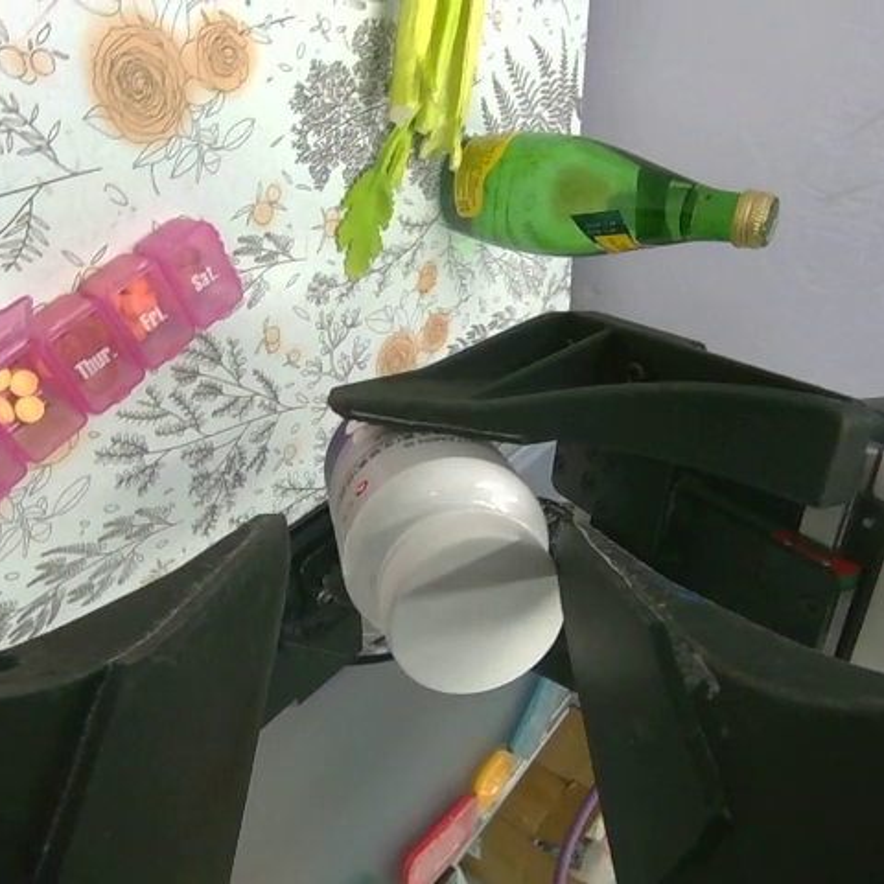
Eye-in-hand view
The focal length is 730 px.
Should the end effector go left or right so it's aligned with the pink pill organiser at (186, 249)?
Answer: left
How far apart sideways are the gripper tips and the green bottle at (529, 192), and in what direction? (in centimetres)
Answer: 5.6 to the right
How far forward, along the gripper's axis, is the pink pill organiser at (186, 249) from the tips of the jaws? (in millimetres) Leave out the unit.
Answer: 163
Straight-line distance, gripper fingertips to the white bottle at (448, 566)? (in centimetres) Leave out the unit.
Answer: 1.0
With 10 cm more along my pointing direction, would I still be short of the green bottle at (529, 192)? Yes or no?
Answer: yes
